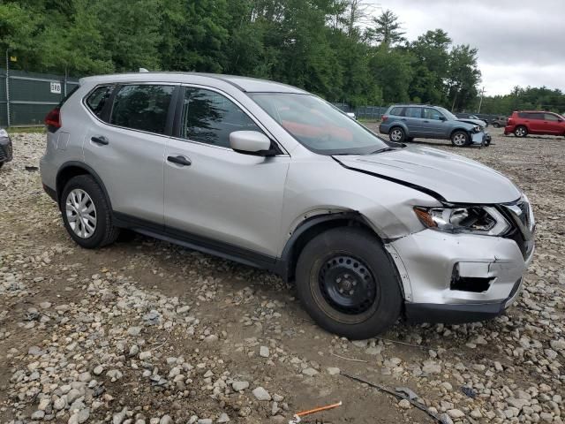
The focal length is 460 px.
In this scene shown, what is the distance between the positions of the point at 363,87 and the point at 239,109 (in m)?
54.6

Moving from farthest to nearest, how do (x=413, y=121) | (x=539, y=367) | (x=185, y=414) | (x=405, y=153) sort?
(x=413, y=121), (x=405, y=153), (x=539, y=367), (x=185, y=414)

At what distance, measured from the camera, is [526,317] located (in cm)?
364

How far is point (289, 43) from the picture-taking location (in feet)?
139

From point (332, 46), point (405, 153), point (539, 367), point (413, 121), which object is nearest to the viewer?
point (539, 367)

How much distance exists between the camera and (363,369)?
286cm

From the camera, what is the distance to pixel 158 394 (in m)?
2.57

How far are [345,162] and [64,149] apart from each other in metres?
2.92

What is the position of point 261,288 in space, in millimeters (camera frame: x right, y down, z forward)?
(-179, 659, 3932)

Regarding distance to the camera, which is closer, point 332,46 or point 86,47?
point 86,47

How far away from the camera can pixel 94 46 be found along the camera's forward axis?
2134 centimetres

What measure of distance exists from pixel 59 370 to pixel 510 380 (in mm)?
2771

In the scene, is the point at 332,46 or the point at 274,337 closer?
the point at 274,337

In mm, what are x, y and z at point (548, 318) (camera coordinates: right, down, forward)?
(2131, 852, 3646)

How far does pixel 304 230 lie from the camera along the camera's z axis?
3.12 meters

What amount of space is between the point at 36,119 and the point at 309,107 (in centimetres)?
1640

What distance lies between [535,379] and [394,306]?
39.3 inches

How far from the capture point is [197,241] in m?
3.74

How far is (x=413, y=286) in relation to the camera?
2787 mm

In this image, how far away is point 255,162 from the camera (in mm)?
3338

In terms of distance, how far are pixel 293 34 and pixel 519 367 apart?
140ft

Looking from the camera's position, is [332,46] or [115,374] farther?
[332,46]

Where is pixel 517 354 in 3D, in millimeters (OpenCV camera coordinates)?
(1608, 974, 3113)
